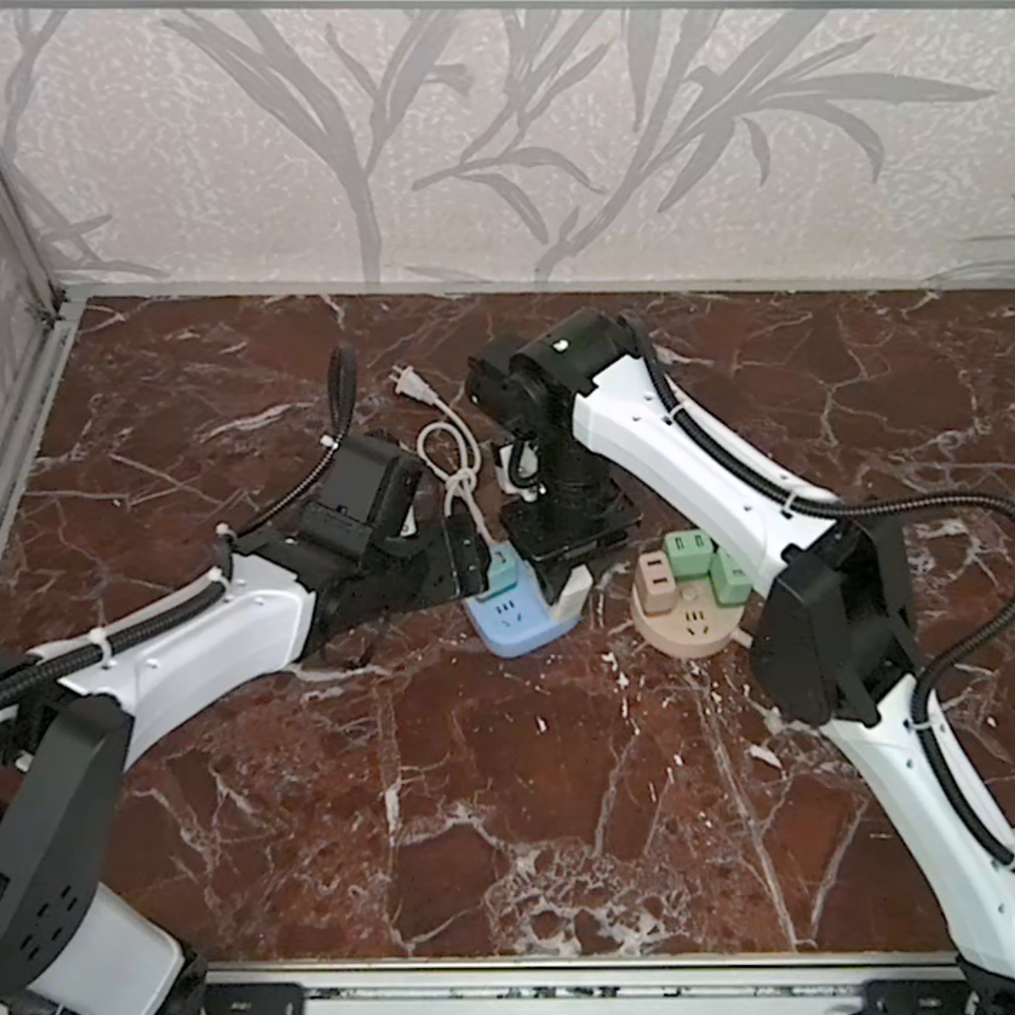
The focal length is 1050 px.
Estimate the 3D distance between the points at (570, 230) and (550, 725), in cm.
57.4
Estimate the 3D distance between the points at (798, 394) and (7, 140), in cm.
89.1
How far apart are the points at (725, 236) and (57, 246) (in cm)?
78.2
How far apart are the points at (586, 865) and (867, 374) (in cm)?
61.8
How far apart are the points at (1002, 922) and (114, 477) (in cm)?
85.9
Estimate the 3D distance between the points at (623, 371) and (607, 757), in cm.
37.4
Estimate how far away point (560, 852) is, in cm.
84.1
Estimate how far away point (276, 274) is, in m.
1.274
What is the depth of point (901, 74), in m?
1.073
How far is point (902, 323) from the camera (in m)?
1.217
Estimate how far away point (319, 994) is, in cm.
78.3
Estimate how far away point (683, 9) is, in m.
1.023
